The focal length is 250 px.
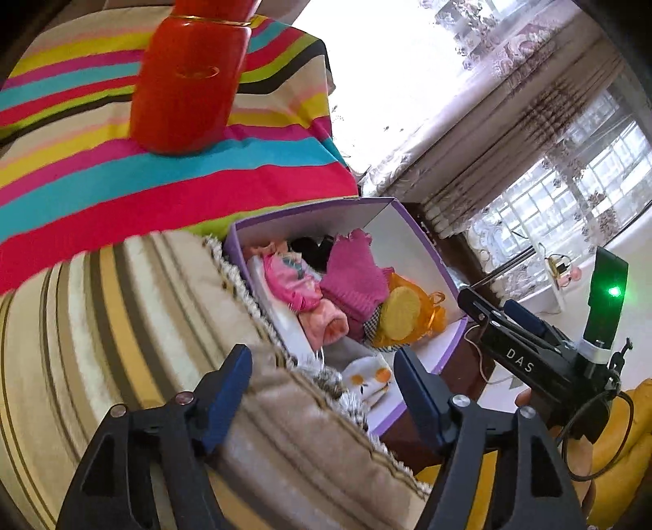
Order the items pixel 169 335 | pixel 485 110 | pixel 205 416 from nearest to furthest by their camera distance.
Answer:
1. pixel 205 416
2. pixel 169 335
3. pixel 485 110

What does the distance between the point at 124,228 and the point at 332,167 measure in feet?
1.000

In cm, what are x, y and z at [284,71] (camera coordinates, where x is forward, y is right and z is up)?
(37.3, -7.6, 42.1)

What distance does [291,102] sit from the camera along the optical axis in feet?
1.270

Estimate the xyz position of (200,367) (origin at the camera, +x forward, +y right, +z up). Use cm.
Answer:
(11.1, -6.1, -4.4)

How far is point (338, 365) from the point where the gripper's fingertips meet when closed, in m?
0.161

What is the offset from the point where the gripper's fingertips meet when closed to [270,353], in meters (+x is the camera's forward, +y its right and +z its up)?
(0.009, -0.029, -0.007)

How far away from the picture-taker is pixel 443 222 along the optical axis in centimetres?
165.3

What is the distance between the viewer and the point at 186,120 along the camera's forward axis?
0.199 m

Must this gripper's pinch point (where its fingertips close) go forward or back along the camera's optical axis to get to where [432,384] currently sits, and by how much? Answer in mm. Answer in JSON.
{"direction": "back", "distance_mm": 50}

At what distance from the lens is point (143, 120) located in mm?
179

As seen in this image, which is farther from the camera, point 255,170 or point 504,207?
point 504,207

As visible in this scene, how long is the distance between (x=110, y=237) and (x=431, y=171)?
1364mm

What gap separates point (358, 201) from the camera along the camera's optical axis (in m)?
0.347

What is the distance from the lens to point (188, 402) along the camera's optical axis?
6.9cm

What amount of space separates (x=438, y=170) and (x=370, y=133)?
1.378ft

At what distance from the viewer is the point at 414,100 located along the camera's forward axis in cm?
93.1

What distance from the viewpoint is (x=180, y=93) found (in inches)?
6.58

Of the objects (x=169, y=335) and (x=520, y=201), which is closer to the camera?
(x=169, y=335)

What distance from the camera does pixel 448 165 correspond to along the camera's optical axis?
3.838 feet

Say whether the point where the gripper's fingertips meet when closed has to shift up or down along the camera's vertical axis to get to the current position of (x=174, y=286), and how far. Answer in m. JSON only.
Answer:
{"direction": "up", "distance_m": 0.031}

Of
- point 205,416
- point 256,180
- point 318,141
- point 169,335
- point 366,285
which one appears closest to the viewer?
point 205,416

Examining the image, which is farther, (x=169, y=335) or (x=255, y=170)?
(x=255, y=170)

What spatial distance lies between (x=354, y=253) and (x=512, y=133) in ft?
4.917

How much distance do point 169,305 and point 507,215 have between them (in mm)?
2017

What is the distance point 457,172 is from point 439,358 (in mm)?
1487

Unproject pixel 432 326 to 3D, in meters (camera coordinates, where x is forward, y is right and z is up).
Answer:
(0.362, 0.172, -0.072)
